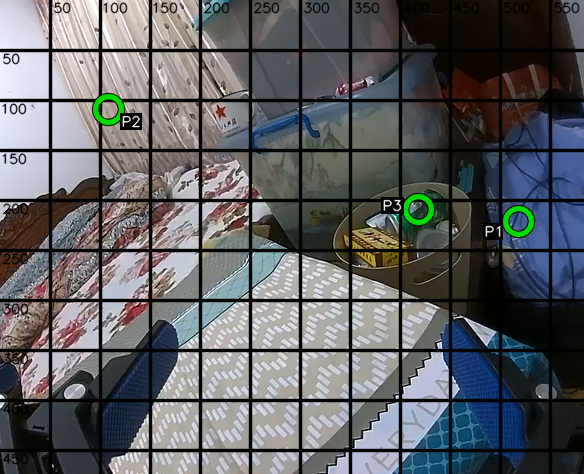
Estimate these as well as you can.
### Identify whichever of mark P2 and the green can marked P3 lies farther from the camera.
Mark P2.

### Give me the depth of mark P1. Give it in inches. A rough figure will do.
~21 inches.

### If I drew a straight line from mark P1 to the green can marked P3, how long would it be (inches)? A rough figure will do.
~11 inches.

